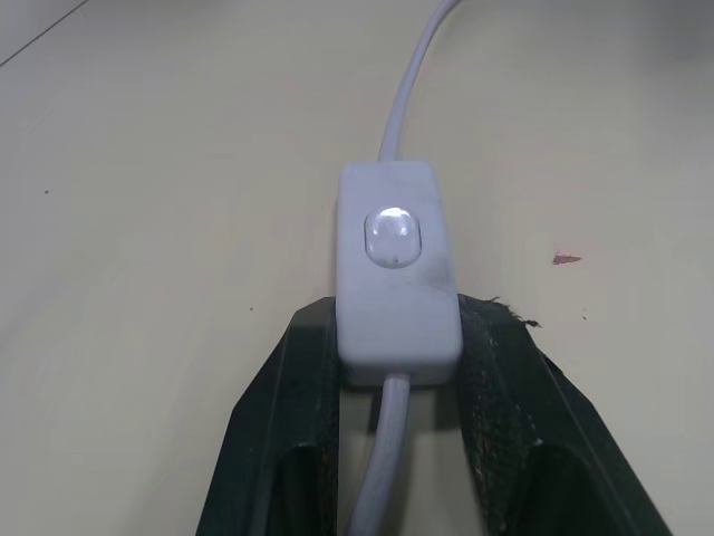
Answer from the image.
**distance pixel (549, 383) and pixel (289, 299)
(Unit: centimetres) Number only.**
6.4

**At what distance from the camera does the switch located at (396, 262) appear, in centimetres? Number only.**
8.3

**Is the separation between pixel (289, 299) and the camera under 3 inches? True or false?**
false

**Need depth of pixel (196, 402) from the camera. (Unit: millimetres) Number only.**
96

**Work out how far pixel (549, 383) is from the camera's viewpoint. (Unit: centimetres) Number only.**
6.4

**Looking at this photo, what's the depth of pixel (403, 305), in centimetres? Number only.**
7.9

